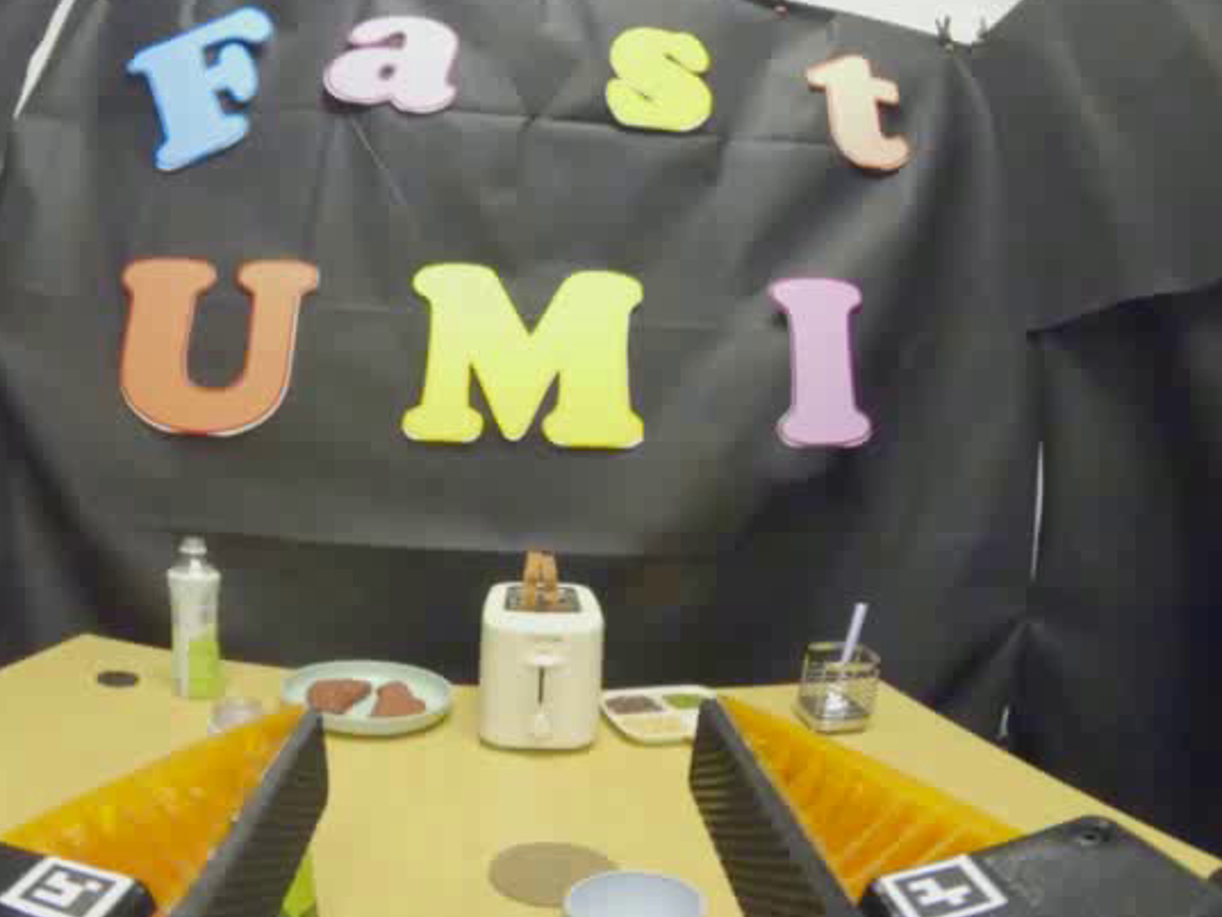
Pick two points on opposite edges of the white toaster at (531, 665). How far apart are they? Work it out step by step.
True span: about 12.2 cm
Edges: (481, 663), (602, 669)
Span in the image = sqrt((602 - 481)^2 + (669 - 663)^2) = 121 px
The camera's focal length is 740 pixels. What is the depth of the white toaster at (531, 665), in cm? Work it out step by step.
Depth = focal length * true span / span in the image = 740 * 12.2 / 121 = 74.6 cm
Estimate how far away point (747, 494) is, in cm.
103.3
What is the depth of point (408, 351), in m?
1.040
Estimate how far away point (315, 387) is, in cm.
102.1
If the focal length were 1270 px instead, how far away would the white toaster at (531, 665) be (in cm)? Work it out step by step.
Depth = focal length * true span / span in the image = 1270 * 12.2 / 121 = 128.0 cm
